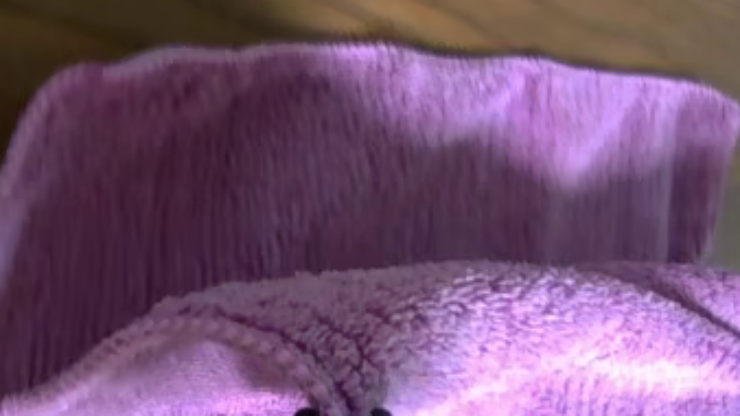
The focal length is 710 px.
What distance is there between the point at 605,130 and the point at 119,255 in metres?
0.186

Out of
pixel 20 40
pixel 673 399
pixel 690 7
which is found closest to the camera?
pixel 20 40

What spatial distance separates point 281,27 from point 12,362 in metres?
0.096

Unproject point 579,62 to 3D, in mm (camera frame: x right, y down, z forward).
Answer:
(76, -53, 263)

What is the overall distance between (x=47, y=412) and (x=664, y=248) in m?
0.250

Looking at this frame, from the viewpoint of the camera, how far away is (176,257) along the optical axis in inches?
6.17

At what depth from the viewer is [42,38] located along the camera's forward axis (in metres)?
0.134

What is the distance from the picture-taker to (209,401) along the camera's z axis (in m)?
0.144

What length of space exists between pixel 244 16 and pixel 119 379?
0.281 ft

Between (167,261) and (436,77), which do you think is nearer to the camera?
(167,261)

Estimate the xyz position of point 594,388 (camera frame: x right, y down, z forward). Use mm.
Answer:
(62, 50, 202)

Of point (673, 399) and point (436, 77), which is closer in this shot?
point (436, 77)

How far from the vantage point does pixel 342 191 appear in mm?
185

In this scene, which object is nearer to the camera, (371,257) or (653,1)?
(371,257)

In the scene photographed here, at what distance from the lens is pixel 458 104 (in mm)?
211

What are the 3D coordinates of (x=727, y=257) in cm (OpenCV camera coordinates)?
(18.5, 2.5, 37.7)

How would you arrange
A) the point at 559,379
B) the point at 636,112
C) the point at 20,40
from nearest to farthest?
the point at 20,40 < the point at 559,379 < the point at 636,112

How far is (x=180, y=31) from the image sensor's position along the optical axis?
0.504ft

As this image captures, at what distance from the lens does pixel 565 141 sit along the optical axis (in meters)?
0.249

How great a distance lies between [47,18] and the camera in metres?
0.134

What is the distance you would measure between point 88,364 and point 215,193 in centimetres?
4.8

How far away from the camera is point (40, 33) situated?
0.439 feet

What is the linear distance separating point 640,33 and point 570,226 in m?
0.092
